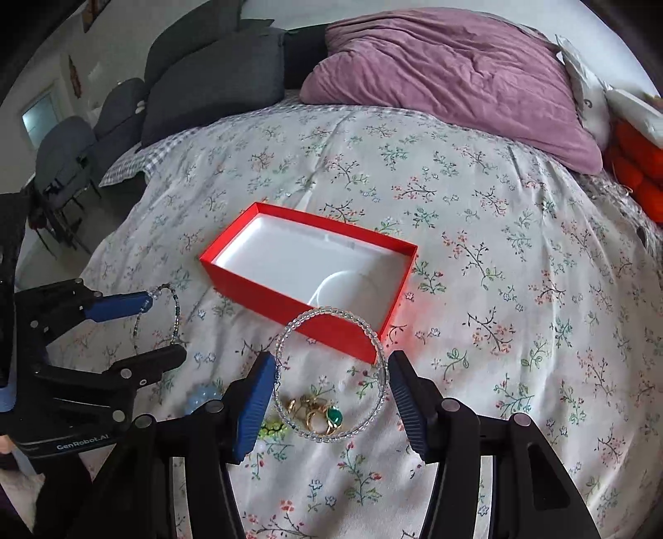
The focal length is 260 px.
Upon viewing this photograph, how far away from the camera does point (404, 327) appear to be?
0.23 metres

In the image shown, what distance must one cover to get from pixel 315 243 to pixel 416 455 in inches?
8.08

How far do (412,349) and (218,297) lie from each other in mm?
201

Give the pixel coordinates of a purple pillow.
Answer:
[448,79]

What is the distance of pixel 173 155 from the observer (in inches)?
21.35

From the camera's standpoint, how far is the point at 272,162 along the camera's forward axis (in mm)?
387

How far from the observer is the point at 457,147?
0.33m

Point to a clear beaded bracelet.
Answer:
[332, 435]

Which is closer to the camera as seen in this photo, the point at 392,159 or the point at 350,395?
the point at 350,395

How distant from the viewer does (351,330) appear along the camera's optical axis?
0.596ft

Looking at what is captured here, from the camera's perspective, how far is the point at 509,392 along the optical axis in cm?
17.0

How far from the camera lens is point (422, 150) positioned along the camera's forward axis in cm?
33.3

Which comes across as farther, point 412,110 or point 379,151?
point 412,110

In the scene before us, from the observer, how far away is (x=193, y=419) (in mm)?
63

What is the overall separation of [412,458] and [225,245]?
0.25 meters

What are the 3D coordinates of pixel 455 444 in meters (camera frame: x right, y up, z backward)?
(0.033, -0.041, -0.054)

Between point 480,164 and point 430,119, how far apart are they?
195 millimetres

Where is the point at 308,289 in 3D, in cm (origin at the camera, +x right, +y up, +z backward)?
(-2.0, 0.2, -21.4)

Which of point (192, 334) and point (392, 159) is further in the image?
point (392, 159)
